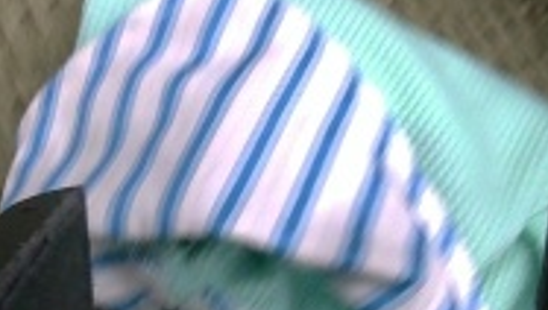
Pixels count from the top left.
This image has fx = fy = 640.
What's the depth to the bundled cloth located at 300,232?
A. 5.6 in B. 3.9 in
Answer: A
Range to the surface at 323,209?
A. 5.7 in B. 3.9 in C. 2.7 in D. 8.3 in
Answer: A
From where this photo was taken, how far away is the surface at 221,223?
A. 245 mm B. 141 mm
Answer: B
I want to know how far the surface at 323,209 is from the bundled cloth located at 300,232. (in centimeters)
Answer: 0.8 cm
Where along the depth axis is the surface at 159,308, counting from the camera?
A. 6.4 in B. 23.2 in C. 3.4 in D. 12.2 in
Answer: A
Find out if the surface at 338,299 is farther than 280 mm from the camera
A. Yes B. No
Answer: B
